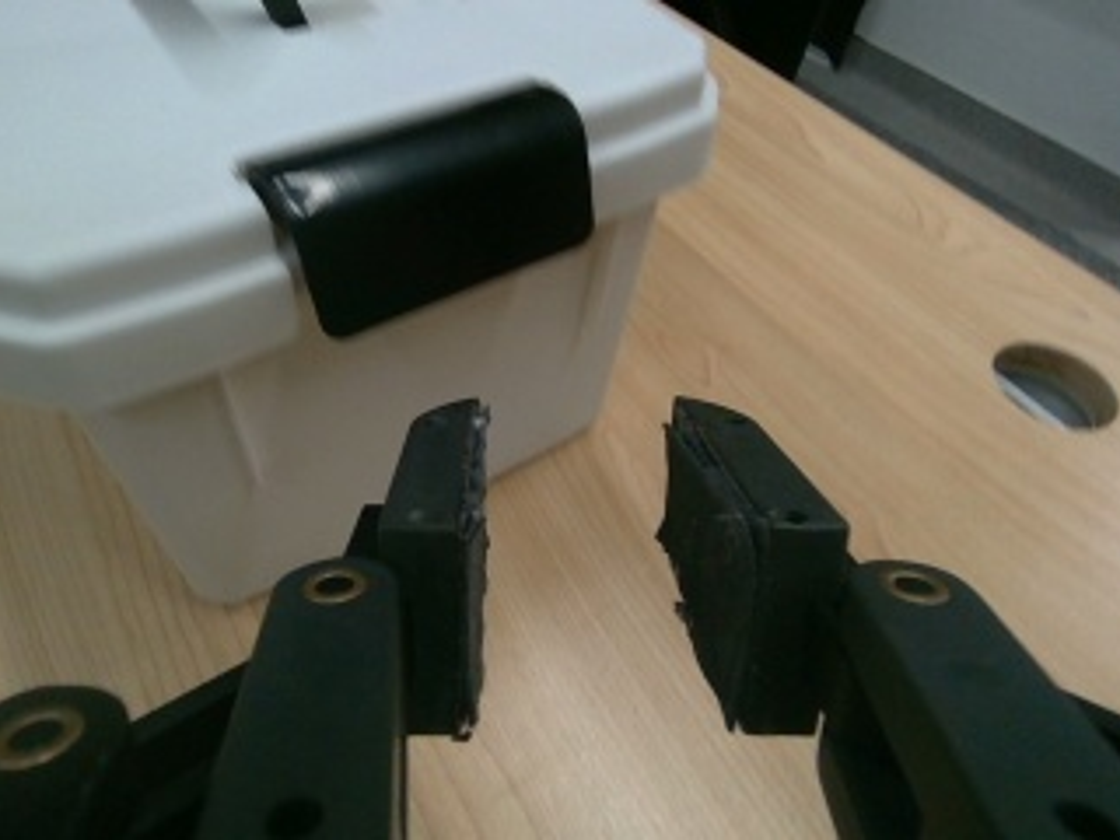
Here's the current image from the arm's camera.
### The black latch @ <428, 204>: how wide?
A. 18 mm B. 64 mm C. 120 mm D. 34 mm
D. 34 mm

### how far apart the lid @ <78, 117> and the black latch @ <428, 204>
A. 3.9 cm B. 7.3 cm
B. 7.3 cm

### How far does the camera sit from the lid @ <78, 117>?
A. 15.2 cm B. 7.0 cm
A. 15.2 cm

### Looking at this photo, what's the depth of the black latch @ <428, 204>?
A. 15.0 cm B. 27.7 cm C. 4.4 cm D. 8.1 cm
A. 15.0 cm

